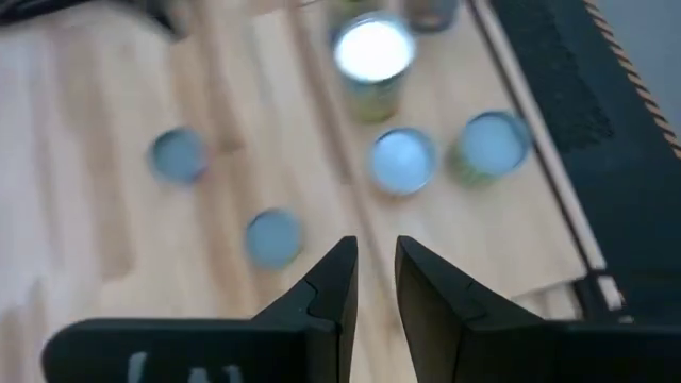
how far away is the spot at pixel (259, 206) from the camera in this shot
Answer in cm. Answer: 42.7 centimetres
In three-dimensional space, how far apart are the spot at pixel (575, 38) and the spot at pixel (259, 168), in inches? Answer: 18.3 inches
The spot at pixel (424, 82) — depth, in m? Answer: 0.398 metres
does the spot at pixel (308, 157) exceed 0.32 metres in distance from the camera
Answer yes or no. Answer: Yes
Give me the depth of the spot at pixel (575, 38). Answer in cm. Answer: 47.0 centimetres
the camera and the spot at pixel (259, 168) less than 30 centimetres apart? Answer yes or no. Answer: No
